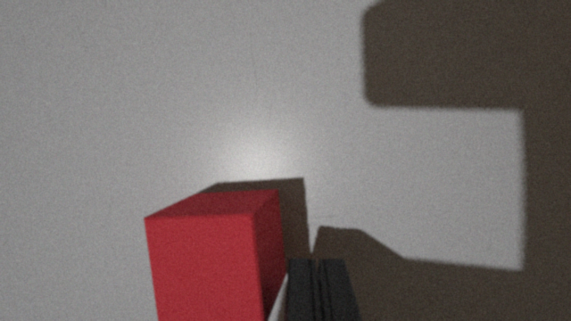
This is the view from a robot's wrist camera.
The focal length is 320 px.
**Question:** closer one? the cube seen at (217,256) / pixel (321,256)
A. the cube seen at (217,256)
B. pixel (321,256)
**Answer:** A

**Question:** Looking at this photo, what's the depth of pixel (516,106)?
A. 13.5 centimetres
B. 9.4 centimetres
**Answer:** B

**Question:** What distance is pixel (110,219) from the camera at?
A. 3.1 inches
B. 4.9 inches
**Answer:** B

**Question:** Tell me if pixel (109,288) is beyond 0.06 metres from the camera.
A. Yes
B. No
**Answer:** A

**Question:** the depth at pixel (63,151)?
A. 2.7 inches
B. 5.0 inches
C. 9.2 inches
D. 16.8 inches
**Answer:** B

